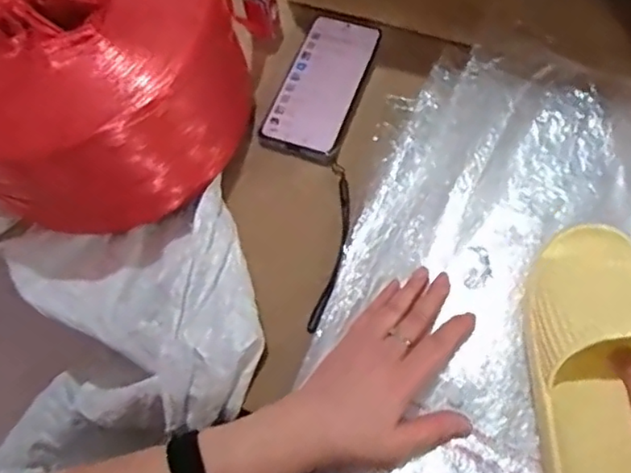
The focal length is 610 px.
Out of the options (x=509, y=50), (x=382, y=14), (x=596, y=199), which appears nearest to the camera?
(x=596, y=199)

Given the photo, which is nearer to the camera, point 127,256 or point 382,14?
point 127,256

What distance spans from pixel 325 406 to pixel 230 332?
0.316 ft

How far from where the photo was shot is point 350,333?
1.621 feet

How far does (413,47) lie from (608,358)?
36.2 cm

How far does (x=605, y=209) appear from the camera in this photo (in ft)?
1.723

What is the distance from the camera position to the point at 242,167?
58.0cm

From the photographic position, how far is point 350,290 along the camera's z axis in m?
0.516

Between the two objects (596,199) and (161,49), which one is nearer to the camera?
(161,49)

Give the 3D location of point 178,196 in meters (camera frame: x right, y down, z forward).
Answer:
(-0.116, -0.036, 0.538)

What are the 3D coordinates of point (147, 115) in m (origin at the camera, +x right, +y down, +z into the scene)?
(-0.121, -0.089, 0.456)

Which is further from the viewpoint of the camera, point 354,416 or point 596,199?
point 596,199

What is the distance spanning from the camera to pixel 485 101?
0.566 meters

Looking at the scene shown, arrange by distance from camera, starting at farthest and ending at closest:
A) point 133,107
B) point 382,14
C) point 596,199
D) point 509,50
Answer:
point 382,14 > point 509,50 > point 596,199 > point 133,107

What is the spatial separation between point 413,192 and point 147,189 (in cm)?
22.5

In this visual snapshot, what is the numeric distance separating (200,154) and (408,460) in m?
0.297

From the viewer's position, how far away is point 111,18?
0.503 meters

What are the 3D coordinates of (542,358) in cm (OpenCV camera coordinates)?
(17.4, 9.3, 45.2)

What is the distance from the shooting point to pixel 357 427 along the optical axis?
1.462 feet

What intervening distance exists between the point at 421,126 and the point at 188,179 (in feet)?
0.709

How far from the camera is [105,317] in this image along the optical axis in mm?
531

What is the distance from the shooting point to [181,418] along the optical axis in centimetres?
51.0

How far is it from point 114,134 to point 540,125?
1.232 ft
